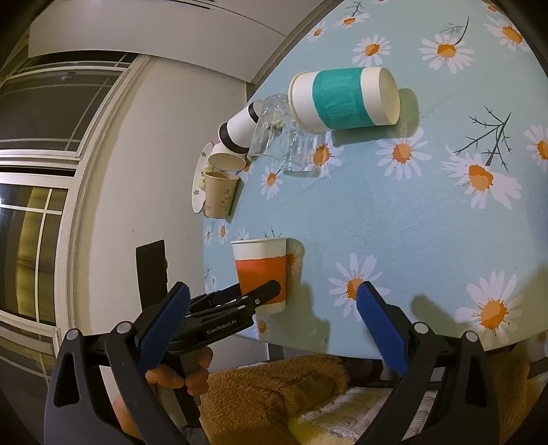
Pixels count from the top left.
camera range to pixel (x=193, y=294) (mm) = 780
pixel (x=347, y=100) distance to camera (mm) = 142
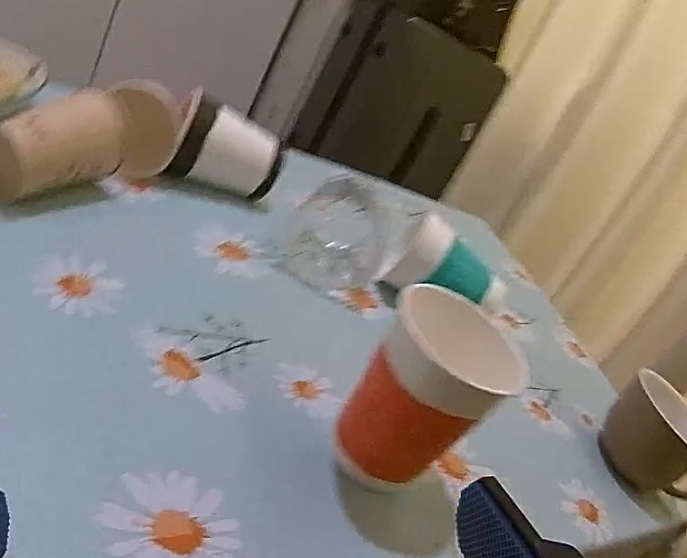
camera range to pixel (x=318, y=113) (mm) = 1469
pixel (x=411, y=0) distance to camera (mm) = 1271
